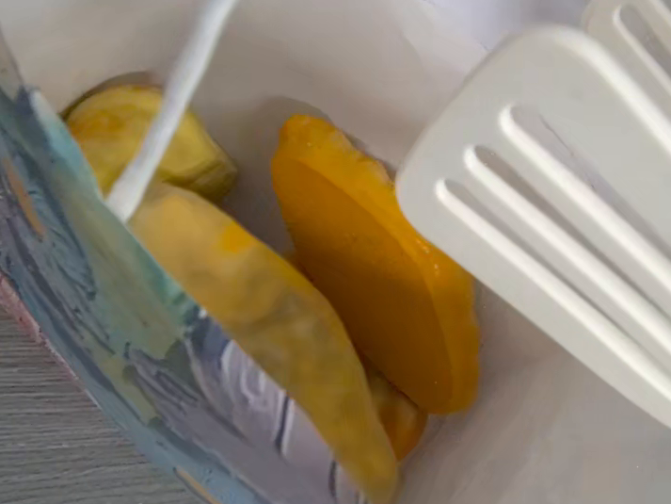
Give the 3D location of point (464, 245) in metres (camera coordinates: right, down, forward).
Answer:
(0.022, -0.001, 0.106)

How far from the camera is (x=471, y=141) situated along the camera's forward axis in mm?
94

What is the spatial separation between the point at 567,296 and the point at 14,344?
12.03 inches

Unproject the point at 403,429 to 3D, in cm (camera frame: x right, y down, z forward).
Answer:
(3.1, 7.3, 27.3)

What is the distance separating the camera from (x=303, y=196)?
251 millimetres

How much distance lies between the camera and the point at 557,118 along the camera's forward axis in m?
0.085

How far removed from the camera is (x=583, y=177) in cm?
9.5

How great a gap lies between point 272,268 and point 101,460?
6.50 inches

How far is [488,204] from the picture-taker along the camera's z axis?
3.91 inches

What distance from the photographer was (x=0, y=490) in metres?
0.311

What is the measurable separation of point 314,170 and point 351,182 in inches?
0.58

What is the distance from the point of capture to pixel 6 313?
336 mm

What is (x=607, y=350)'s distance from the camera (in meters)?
0.108
